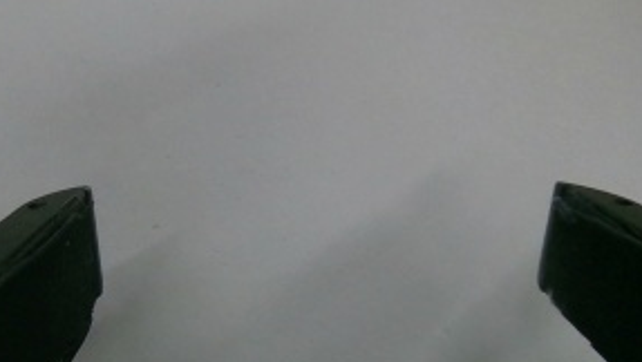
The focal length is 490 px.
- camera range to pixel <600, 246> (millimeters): 81
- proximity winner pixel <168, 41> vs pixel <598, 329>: pixel <598, 329>
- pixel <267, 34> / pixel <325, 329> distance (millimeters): 89
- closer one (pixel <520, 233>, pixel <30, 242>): pixel <30, 242>
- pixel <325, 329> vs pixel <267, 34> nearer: pixel <325, 329>
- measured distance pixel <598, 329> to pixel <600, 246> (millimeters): 14
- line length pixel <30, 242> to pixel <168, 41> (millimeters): 93
